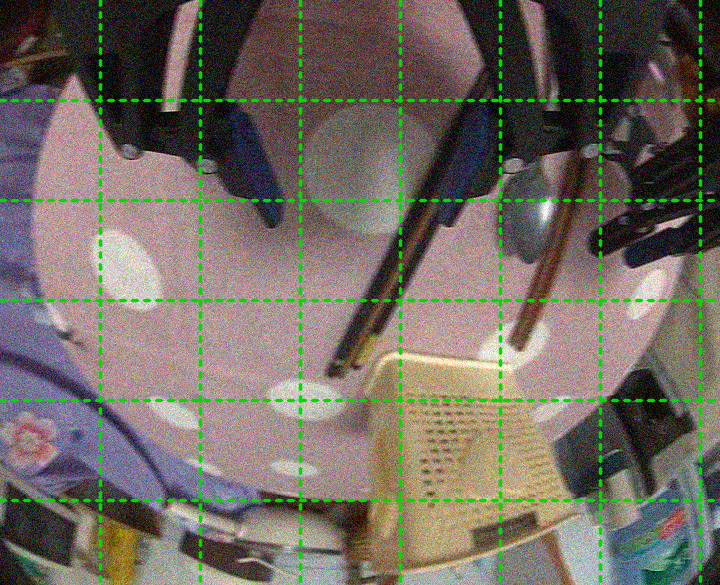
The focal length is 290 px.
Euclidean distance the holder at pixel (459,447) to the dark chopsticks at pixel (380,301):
10.7 centimetres
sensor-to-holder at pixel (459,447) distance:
15.7 centimetres
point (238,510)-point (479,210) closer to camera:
point (479,210)
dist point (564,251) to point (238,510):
78.5 centimetres
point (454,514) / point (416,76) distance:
22.3 centimetres
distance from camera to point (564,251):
16.1 centimetres
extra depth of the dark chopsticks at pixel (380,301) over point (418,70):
7.5 centimetres
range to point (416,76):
10.8 centimetres
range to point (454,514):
11.5 centimetres
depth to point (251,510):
51.3 centimetres
